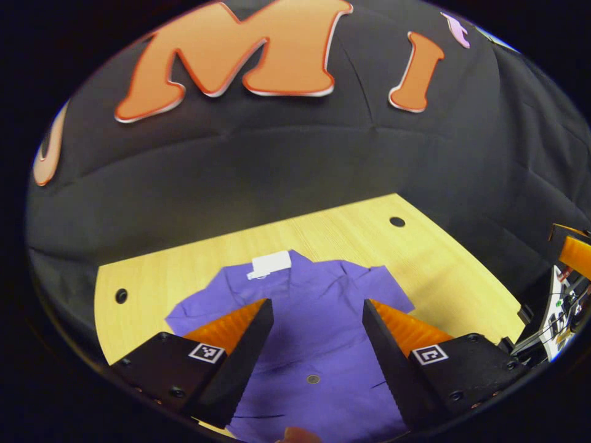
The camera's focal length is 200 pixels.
est. distance the spot at pixel (397, 365) to the spot at pixel (301, 224) (mm): 536
distance camera to the spot at pixel (283, 162) (mm): 417
depth reading for the purple short-sleeved shirt at (319, 344) (mm): 292
3D dist the wooden table at (356, 234) to the spot at pixel (369, 119) (mm): 357
